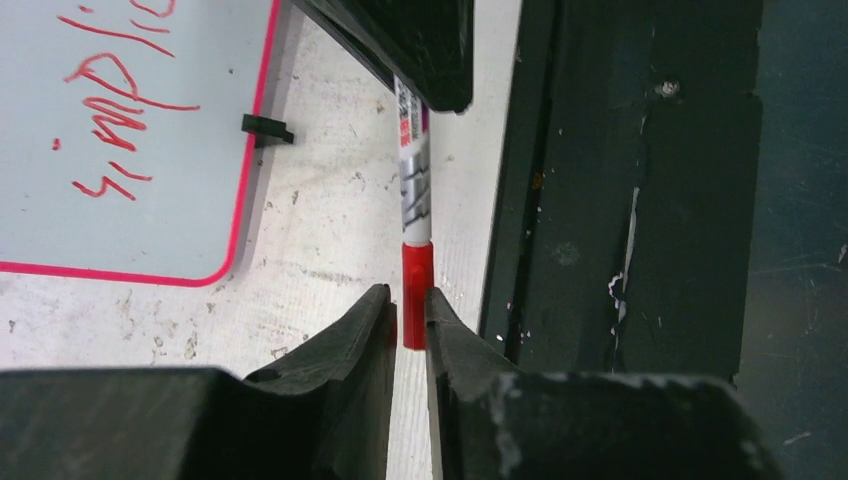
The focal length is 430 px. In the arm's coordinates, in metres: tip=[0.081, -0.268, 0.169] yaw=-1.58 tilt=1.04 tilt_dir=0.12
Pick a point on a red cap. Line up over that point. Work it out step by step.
Red cap: pixel (416, 254)
Spot straight below the gripper: (406, 294)
Error right in the picture ~ 0.006 m
Error up in the picture ~ 0.013 m
Picture right, in the arm's axes = (cos(yaw), sin(yaw)) = (cos(-1.58), sin(-1.58)) = (-0.009, -1.000)
Picture up, in the arm's axes = (-sin(yaw), cos(yaw)) = (1.000, -0.009)
Move = error right * picture right + error up * picture up = 0.006 * (-0.009, -1.000) + 0.013 * (1.000, -0.009) = (0.013, -0.006) m
Target = tip + move = (0.081, -0.268) + (0.013, -0.006) = (0.094, -0.274) m
Length of the move = sqrt(0.013**2 + (-0.006)**2) = 0.014 m
Lined up to begin with (within 0.02 m)? 0.014 < 0.02, so yes
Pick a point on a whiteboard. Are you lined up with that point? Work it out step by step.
Whiteboard: pixel (133, 75)
Spot straight below the gripper: (406, 294)
Error right in the picture ~ -0.207 m
Error up in the picture ~ 0.145 m
Picture right, in the arm's axes = (cos(yaw), sin(yaw)) = (cos(-1.58), sin(-1.58)) = (-0.009, -1.000)
Picture up, in the arm's axes = (-sin(yaw), cos(yaw)) = (1.000, -0.009)
Move = error right * picture right + error up * picture up = -0.207 * (-0.009, -1.000) + 0.145 * (1.000, -0.009) = (0.147, 0.206) m
Target = tip + move = (0.081, -0.268) + (0.147, 0.206) = (0.228, -0.062) m
Length of the move = sqrt(0.147**2 + 0.206**2) = 0.253 m
Lined up (within 0.02 m)? 0.253 >= 0.02, so no
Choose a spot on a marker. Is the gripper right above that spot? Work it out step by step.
Marker: pixel (413, 122)
Spot straight below the gripper: (406, 294)
Error right in the picture ~ 0.008 m
Error up in the picture ~ 0.051 m
Picture right, in the arm's axes = (cos(yaw), sin(yaw)) = (cos(-1.58), sin(-1.58)) = (-0.009, -1.000)
Picture up, in the arm's axes = (-sin(yaw), cos(yaw)) = (1.000, -0.009)
Move = error right * picture right + error up * picture up = 0.008 * (-0.009, -1.000) + 0.051 * (1.000, -0.009) = (0.051, -0.008) m
Target = tip + move = (0.081, -0.268) + (0.051, -0.008) = (0.132, -0.276) m
Length of the move = sqrt(0.051**2 + (-0.008)**2) = 0.052 m
Lined up (within 0.02 m)? 0.052 >= 0.02, so no
